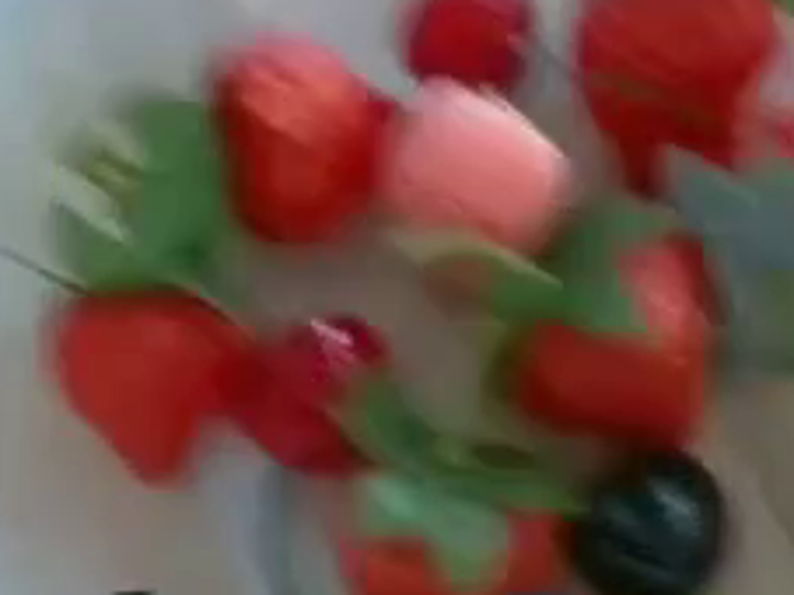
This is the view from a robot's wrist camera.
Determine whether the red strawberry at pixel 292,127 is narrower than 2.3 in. yes
